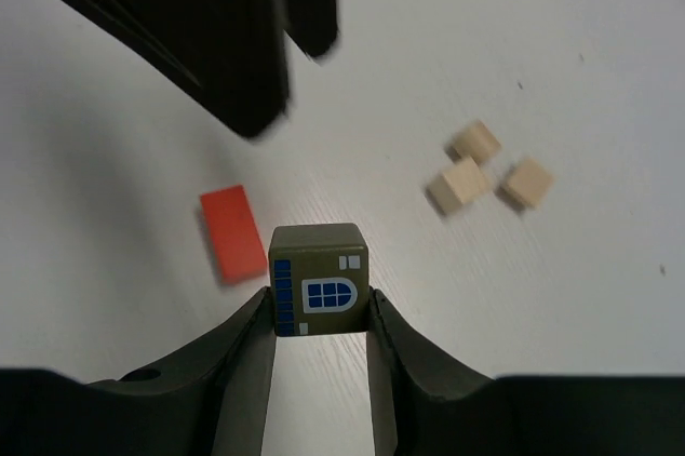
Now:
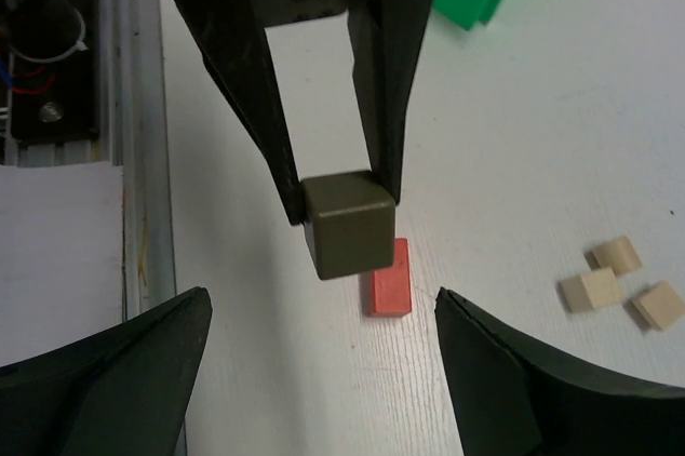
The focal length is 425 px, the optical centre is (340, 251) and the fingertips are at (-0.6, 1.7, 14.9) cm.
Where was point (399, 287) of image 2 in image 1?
[245, 243]
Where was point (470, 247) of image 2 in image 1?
[323, 176]
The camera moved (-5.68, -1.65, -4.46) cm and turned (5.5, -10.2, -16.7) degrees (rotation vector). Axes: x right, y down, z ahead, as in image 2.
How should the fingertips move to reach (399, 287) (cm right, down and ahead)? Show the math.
Match in image 1: (245, 243)
Lens distortion: small
Without the rotation = (245, 243) rotated by (-5.5, 10.2, 16.7) degrees = (321, 268)
Shift in x = 321 − 399 = -78 px
Pixels from centre = 321 − 340 = -19 px
Depth = (focal length × move right − pixels from centre × move ahead) ÷ shift = (425 × (-5.68) − (-19) × (-4.46)) ÷ (-78) = (-2414 − 84.74) ÷ (-78) = -2498.74 ÷ (-78) = 32.0 cm
Right of the camera = (x − centre x) × depth ÷ focal length = (399 − 340) × 32.0 ÷ 425 = 4.4 cm
Down from the camera = (y − centre y) × depth ÷ focal length = (287 − 251) × 32.0 ÷ 425 = 2.7 cm
Offset = (right, down, depth) − fingertips = (4.4, 2.7, 32.0) − (-0.6, 1.7, 14.9) = (5.0, 1.0, 17.1) cm
Would closing now pinch that exact spot? no
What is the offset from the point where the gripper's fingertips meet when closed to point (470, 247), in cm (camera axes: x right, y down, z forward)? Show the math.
Match in image 1: (323, 176)
Lens distortion: small
Without the rotation = (323, 176) rotated by (-5.5, 10.2, 16.7) degrees = (414, 226)
Shift in x = 414 − 470 = -56 px
Pixels from centre = 414 − 340 = 74 px
Depth = (focal length × move right − pixels from centre × move ahead) ÷ shift = (425 × (-5.68) − 74 × (-4.46)) ÷ (-56) = (-2414 − (-330.04)) ÷ (-56) = -2083.96 ÷ (-56) = 37.2 cm
Right of the camera = (x − centre x) × depth ÷ focal length = (470 − 340) × 37.2 ÷ 425 = 11.4 cm
Down from the camera = (y − centre y) × depth ÷ focal length = (247 − 251) × 37.2 ÷ 425 = -0.4 cm
Offset = (right, down, depth) − fingertips = (11.4, -0.4, 37.2) − (-0.6, 1.7, 14.9) = (12.0, -2.1, 22.3) cm
Would closing now pinch that exact spot? no
